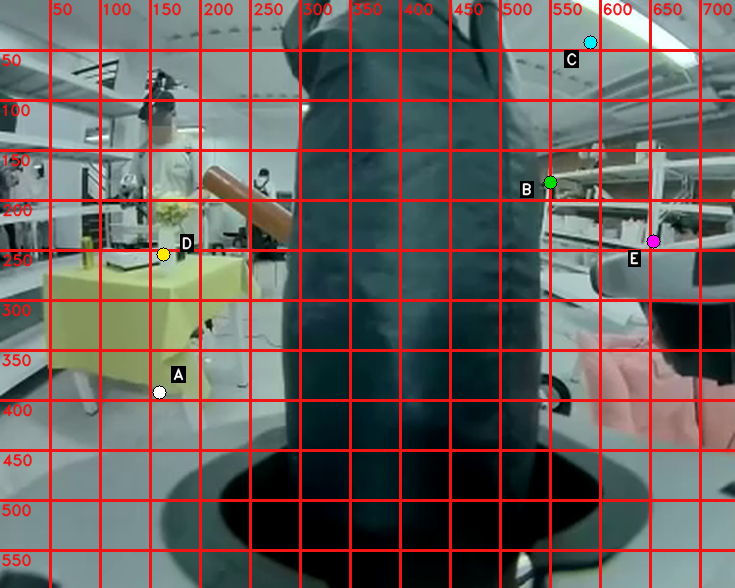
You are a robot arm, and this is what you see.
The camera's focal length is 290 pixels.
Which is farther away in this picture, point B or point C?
Point B, it's more distant.
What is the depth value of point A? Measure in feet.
Maybe 4.8 ft.
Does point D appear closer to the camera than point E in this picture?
yes
